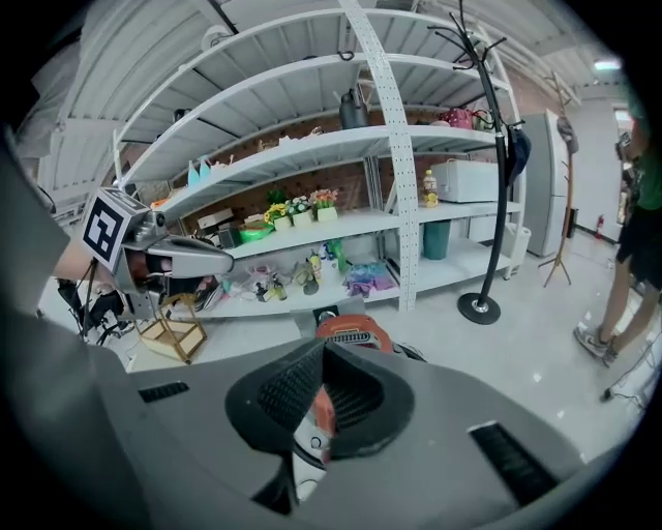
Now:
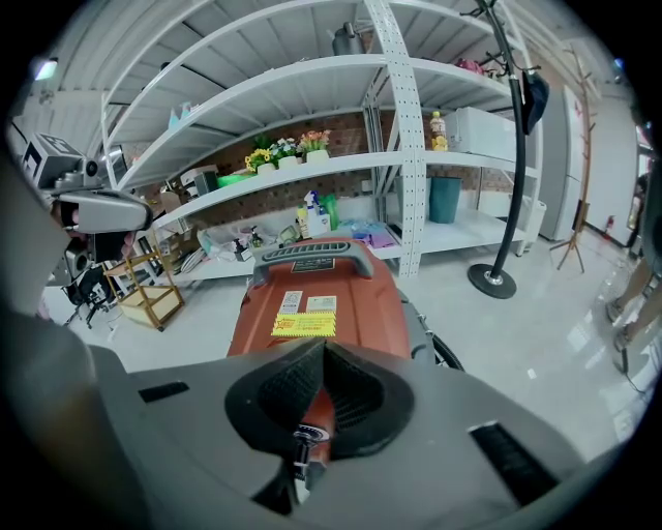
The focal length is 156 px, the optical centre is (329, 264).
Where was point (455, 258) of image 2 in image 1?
[447, 289]
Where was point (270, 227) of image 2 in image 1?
[282, 265]
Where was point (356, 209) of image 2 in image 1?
[359, 247]
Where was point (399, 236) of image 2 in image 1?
[398, 274]
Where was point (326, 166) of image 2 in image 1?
[336, 230]
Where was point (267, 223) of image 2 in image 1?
[279, 261]
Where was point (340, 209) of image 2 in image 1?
[346, 248]
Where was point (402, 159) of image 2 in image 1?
[399, 223]
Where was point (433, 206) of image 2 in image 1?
[427, 245]
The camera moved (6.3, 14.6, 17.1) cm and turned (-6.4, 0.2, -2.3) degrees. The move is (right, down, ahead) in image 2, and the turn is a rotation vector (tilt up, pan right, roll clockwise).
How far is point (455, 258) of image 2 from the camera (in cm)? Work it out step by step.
Match in image 1: (447, 289)
Lens distortion: too large to triangulate
Depth by eye ≈ 84.8 cm
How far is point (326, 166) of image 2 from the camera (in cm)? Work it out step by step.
Match in image 1: (336, 230)
Lens distortion: too large to triangulate
Depth by eye ≈ 54.8 cm
